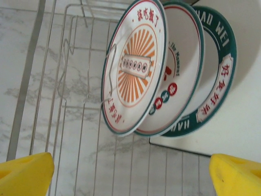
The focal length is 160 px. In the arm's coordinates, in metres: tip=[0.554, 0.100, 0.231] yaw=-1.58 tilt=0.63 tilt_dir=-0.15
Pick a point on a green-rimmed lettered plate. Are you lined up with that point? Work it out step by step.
Green-rimmed lettered plate: at (218, 74)
Going straight down, the gripper lands at: (120, 140)
Error right in the picture ≈ 0.100 m
Error up in the picture ≈ 0.079 m
Picture right, in the arm's axes = (cos(yaw), sin(yaw)) = (cos(-1.58), sin(-1.58)) = (-0.009, -1.000)
Picture up, in the arm's axes = (-sin(yaw), cos(yaw)) = (1.000, -0.009)
Move = error right * picture right + error up * picture up = 0.100 * (-0.009, -1.000) + 0.079 * (1.000, -0.009) = (0.078, -0.101) m
Target = tip + move = (0.554, 0.100) + (0.078, -0.101) = (0.632, -0.001) m
Length of the move = sqrt(0.078^2 + (-0.101)^2) = 0.128 m
Lined up (within 0.02 m)? 0.128 >= 0.02, so no
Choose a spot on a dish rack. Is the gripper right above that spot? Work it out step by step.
Dish rack: at (86, 98)
Going straight down, the gripper lands at: (120, 140)
Error right in the picture ≈ -0.066 m
Error up in the picture ≈ 0.077 m
Picture right, in the arm's axes = (cos(yaw), sin(yaw)) = (cos(-1.58), sin(-1.58)) = (-0.009, -1.000)
Picture up, in the arm's axes = (-sin(yaw), cos(yaw)) = (1.000, -0.009)
Move = error right * picture right + error up * picture up = -0.066 * (-0.009, -1.000) + 0.077 * (1.000, -0.009) = (0.078, 0.065) m
Target = tip + move = (0.554, 0.100) + (0.078, 0.065) = (0.632, 0.165) m
Length of the move = sqrt(0.078^2 + 0.065^2) = 0.102 m
Lined up (within 0.02 m)? 0.102 >= 0.02, so no
